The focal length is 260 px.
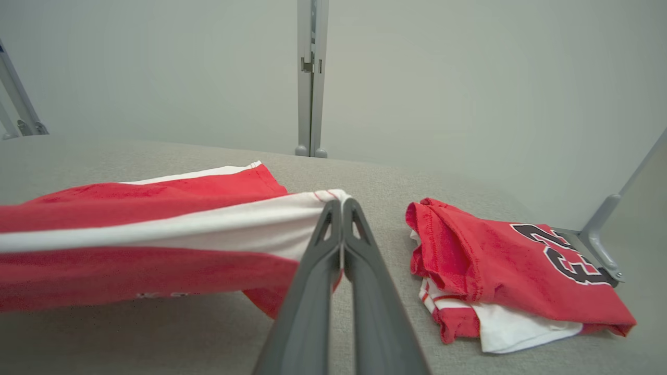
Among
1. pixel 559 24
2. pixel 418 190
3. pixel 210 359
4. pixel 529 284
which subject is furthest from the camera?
pixel 559 24

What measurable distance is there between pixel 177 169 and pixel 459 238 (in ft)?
1.377

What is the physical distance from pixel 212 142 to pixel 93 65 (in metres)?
0.431

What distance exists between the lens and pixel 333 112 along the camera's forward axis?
77.8 cm

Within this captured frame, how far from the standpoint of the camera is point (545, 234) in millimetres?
312

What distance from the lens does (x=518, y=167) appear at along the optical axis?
2.593 feet

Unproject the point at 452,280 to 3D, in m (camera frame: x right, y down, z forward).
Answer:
(0.108, 0.086, 0.234)

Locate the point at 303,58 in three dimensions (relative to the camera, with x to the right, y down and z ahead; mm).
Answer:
(-83, -357, 709)

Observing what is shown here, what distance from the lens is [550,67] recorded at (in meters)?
0.636

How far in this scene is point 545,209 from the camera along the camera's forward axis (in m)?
0.854

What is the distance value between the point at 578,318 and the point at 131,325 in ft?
1.313

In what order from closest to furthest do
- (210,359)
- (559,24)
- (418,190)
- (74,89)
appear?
(210,359), (418,190), (559,24), (74,89)

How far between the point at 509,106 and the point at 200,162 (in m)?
0.784

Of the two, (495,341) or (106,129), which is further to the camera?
(106,129)

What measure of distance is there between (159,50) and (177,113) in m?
0.187

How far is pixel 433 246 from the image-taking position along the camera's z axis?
10.30 inches

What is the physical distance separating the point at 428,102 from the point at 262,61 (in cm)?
48.4

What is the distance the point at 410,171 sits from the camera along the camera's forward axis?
18.86 inches

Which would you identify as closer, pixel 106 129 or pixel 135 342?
pixel 135 342

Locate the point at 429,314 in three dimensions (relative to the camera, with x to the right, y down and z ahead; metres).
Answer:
(0.091, 0.121, 0.243)

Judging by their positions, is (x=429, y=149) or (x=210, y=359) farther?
(x=429, y=149)

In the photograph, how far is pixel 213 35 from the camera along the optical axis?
0.699 meters

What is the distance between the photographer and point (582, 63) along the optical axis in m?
0.618
